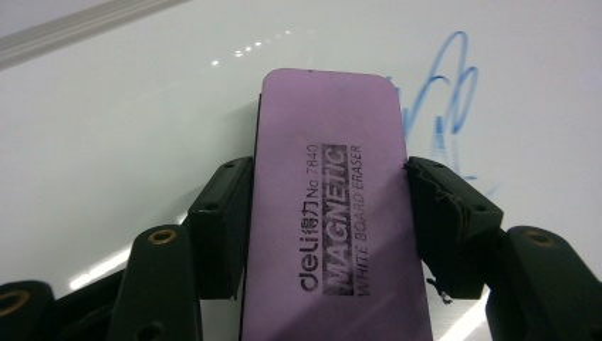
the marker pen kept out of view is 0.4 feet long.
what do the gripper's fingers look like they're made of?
they look like they're made of black plastic.
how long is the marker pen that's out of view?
the marker pen is 0.4 feet long.
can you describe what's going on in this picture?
a black gripper is holding a purple deli magnetic whiteboard eraser in front of a shiny white board. there's some blue marker scribble on the board to the right of the eraser, and light is reflecting off the surface.
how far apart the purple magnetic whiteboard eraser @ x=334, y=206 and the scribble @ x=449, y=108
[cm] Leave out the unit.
10.0
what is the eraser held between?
the two black gripper fingers
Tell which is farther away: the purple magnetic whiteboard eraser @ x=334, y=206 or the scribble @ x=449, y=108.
scribble
